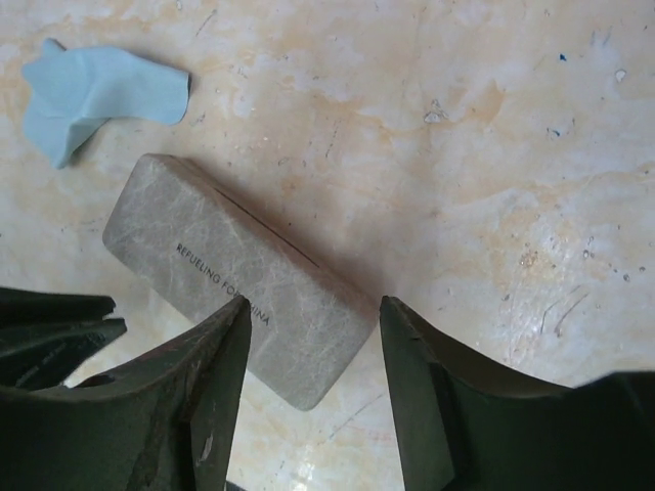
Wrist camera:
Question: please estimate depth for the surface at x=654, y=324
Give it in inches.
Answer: 7.5

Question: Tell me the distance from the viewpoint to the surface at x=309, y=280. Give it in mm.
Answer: 201

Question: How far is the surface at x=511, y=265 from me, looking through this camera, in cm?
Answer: 20.5

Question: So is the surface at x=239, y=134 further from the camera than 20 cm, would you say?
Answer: yes

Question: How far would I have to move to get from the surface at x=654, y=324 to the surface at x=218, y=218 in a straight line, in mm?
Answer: 221

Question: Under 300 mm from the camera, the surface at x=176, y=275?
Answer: yes

